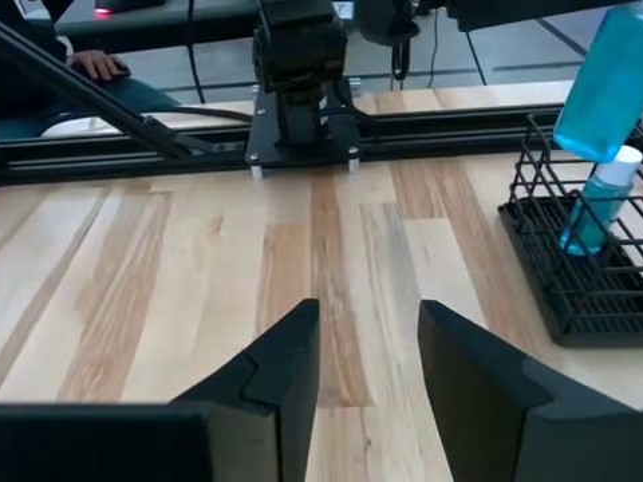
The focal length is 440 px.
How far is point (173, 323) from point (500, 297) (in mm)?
257

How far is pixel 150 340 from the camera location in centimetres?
33.0

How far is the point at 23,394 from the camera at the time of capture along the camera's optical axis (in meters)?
0.302

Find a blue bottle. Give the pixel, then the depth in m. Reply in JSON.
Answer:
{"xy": [619, 81], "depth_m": 0.195}

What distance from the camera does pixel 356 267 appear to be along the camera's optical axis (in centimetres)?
37.2

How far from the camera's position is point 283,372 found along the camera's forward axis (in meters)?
0.068

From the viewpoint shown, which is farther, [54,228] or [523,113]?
[523,113]

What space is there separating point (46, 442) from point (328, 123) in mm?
486

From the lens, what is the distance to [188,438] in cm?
3.4

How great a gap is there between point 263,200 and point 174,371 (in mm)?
201

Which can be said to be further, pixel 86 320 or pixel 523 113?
pixel 523 113

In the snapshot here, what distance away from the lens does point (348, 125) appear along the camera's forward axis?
498 millimetres

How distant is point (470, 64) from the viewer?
275.5 cm

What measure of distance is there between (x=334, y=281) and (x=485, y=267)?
0.421ft

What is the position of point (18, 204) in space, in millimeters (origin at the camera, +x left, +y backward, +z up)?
(331, -474, 40)

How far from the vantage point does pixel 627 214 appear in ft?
1.290

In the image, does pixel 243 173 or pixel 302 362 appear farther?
pixel 243 173

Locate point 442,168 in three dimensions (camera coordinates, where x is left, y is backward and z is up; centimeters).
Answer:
(-13.3, -47.2, 8.0)
